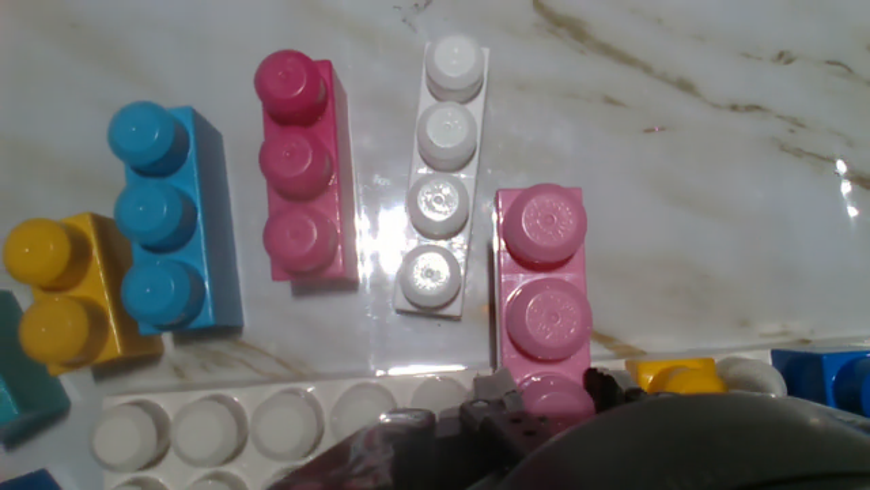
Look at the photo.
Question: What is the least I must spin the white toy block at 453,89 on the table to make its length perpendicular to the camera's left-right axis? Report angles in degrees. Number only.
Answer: 9

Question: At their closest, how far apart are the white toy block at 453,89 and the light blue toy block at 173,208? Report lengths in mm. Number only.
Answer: 70

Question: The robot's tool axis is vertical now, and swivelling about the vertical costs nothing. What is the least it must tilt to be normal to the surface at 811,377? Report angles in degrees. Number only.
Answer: 88

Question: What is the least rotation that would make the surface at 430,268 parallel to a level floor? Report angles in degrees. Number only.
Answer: 4

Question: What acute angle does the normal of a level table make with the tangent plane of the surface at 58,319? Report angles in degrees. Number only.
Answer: 74

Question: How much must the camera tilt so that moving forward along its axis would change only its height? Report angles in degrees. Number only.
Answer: 8

